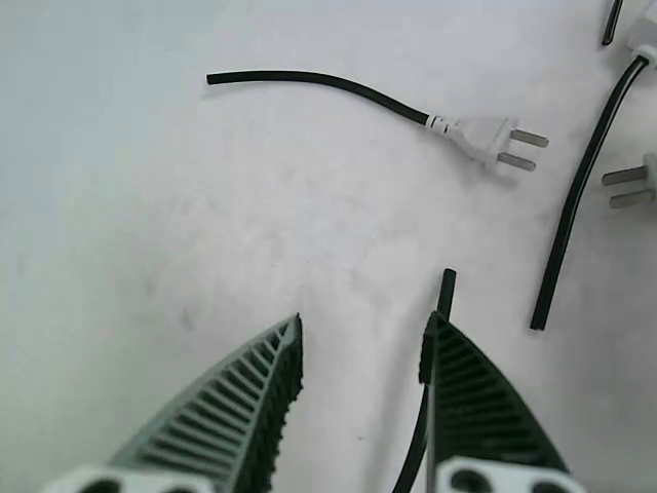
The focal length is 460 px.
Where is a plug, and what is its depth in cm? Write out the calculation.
Pixel: (485, 138)
Opposite edges: (482, 162), (489, 117)
Apparent span = √((489 - 482)² + (162 - 117)²) = 46 px
Actual span ≈ 2.1 cm
Distance = focal length × actual span / apparent span = 460 × 2.1 / 46 = 21.0 cm
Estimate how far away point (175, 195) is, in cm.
24.6
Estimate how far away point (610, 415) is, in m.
0.163
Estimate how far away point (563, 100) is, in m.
0.216
